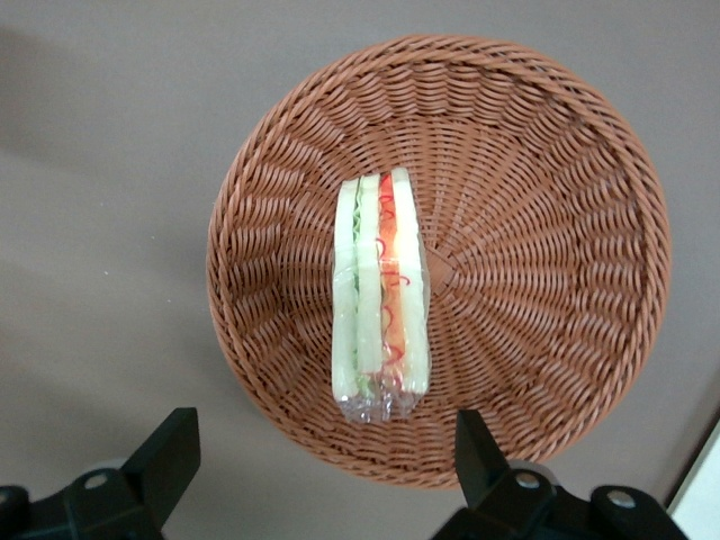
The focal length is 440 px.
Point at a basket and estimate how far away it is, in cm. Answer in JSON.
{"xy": [540, 225], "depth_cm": 31.0}
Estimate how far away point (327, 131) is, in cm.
29.1
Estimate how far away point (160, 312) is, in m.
0.342
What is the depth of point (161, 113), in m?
0.317
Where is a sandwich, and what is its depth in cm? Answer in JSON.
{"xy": [380, 294], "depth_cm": 23.4}
